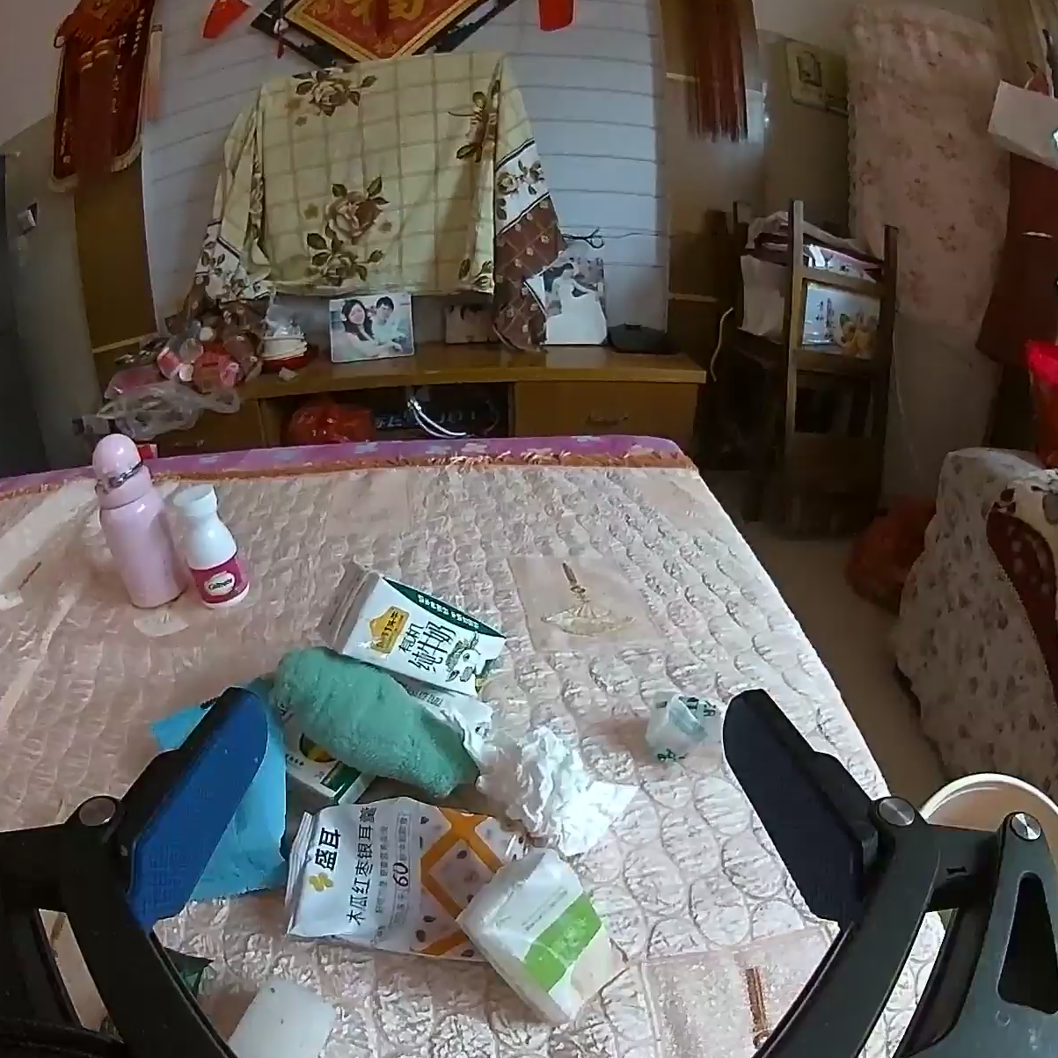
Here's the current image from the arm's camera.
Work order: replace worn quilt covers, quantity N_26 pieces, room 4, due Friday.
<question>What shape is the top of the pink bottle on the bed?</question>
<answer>It is rounded like a dome.</answer>
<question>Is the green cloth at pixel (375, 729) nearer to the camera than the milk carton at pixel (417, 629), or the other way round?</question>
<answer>the green cloth</answer>
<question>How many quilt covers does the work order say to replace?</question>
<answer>N_26 pieces</answer>
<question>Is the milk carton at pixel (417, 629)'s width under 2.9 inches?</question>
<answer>yes</answer>
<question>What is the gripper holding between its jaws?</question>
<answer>Nothing, the jaws are open.</answer>
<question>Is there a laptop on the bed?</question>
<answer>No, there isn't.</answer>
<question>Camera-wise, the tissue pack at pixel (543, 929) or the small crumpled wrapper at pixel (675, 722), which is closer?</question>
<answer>the tissue pack</answer>
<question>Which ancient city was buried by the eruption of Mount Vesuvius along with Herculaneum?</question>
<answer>Pompeii</answer>
